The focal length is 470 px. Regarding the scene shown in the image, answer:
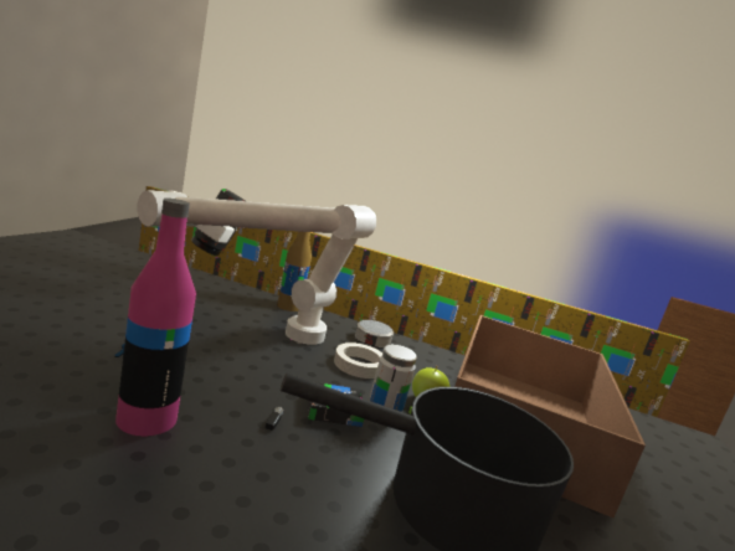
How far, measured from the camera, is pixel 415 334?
1.479 metres

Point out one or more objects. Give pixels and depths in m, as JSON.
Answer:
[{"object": "bottle", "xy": [294, 269], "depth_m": 1.114}, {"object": "pot", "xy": [456, 490], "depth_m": 0.516}, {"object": "can", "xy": [374, 334], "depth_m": 1.039}, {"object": "jar", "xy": [394, 377], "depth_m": 0.766}]

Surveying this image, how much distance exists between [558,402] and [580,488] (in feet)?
1.092

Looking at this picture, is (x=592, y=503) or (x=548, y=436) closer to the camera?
(x=548, y=436)

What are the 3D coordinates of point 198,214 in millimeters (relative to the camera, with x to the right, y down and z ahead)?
(-314, -114, 859)

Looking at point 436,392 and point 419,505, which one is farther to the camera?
point 436,392

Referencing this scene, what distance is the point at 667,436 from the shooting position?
97.1cm

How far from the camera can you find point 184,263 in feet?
1.885

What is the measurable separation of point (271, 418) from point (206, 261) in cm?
106.3

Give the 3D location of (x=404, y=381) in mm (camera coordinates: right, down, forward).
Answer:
(60, 174, 771)

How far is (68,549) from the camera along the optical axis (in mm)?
429

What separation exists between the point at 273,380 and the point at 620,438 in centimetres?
53.3

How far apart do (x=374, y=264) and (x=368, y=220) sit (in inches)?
22.40

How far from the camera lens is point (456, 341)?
145.0 centimetres

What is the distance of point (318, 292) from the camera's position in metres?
0.950

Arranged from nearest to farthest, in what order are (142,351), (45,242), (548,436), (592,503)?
(142,351) < (548,436) < (592,503) < (45,242)

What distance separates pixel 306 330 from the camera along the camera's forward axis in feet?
3.169

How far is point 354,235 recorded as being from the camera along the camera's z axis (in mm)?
891
